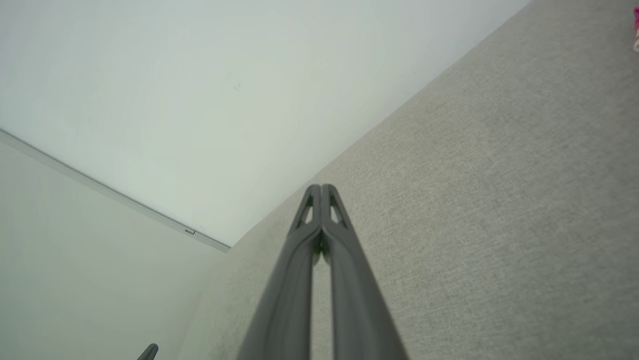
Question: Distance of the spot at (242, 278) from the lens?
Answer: ~50.9 cm

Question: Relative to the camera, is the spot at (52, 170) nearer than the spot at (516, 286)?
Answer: no

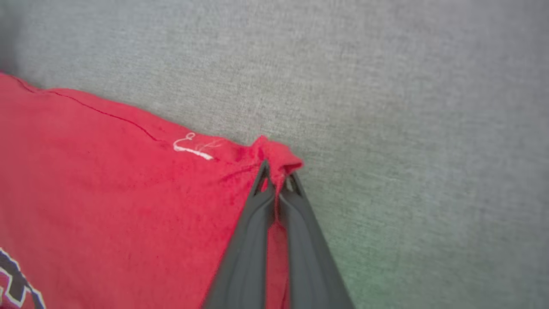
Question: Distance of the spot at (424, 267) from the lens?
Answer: ~10.1 cm

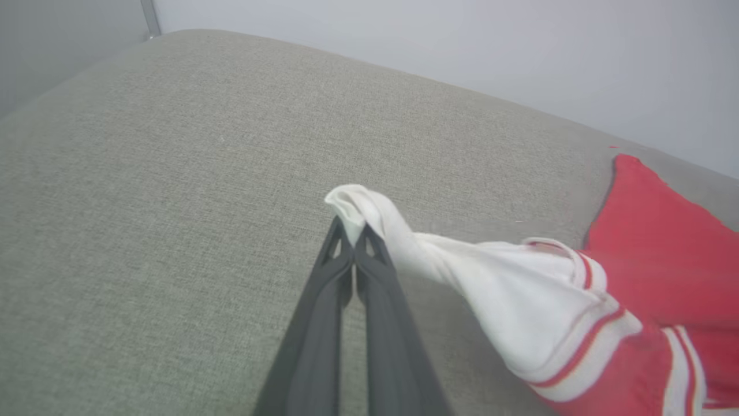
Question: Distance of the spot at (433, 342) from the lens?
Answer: ~16.0 cm

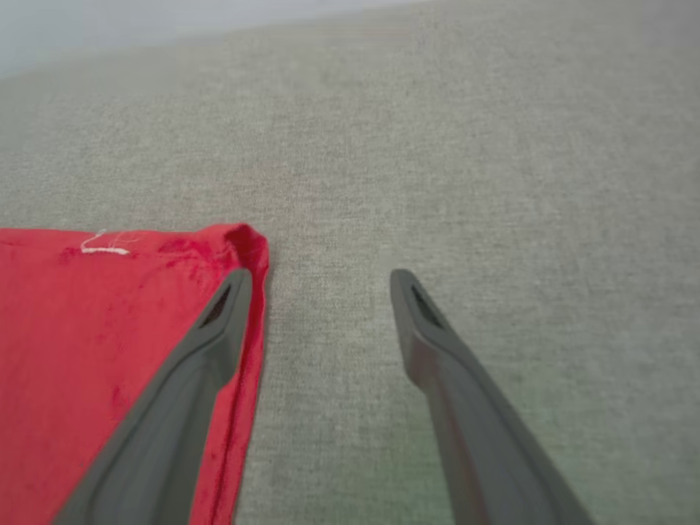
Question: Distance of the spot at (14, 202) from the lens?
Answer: ~18.5 cm

